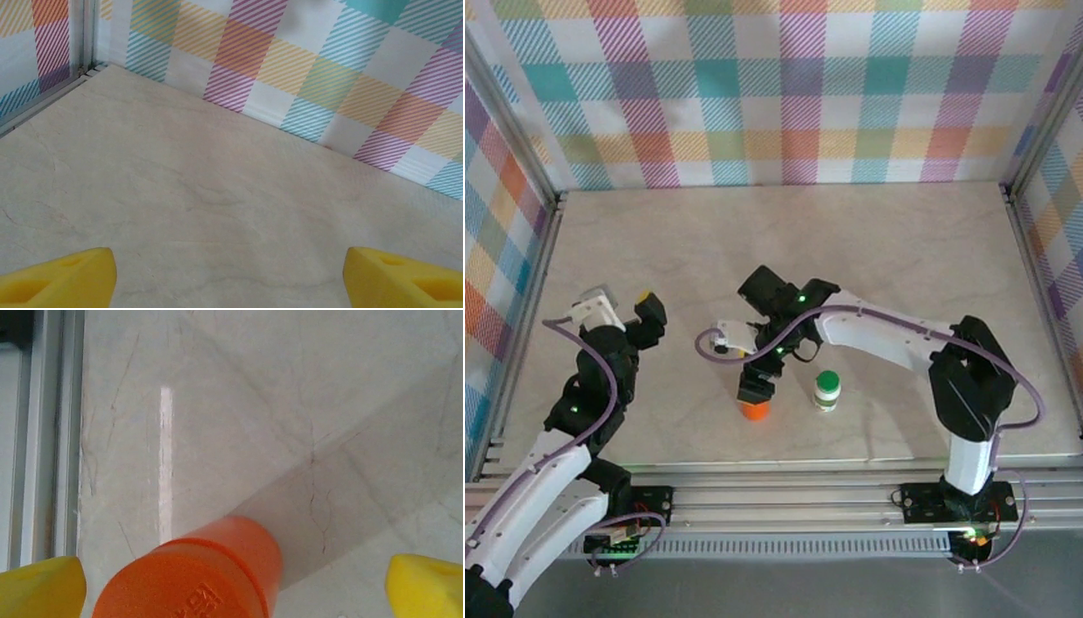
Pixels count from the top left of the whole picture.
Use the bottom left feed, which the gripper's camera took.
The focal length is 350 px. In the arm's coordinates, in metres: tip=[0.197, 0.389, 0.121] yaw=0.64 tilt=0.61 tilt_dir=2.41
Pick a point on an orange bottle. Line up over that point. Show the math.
Orange bottle: at (182, 602)
Where the gripper would land: (242, 566)
Offset right in the picture ≈ -0.015 m
Offset up in the picture ≈ -0.007 m
Picture right, in the arm's axes = (cos(yaw), sin(yaw)) = (cos(0.64), sin(0.64)) = (0.802, 0.597)
Picture up, in the arm's axes = (-sin(yaw), cos(yaw)) = (-0.597, 0.802)
Move = offset right × picture right + offset up × picture up = -0.015 × (0.802, 0.597) + (-0.007) × (-0.597, 0.802) = (-0.008, -0.015) m
Goal = tip + move = (0.197, 0.389) + (-0.008, -0.015) = (0.189, 0.374) m
Distance to move = √((-0.008)² + (-0.015)²) = 0.017 m
Lined up before moving (within 0.02 m)? 0.017 < 0.02, so yes
